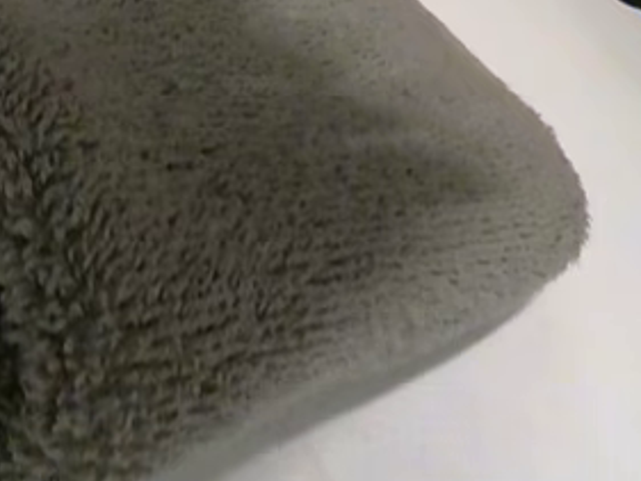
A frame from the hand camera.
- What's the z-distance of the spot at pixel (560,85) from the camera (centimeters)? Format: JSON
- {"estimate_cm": 41.1}
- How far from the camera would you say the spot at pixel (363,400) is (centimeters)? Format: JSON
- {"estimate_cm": 20.3}
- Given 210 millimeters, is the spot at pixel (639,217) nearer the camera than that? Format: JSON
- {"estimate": false}
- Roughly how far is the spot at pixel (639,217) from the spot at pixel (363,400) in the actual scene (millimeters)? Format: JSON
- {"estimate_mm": 220}
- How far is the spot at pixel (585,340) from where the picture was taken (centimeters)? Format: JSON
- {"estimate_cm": 28.6}
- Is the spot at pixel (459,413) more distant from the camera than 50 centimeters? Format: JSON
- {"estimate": false}
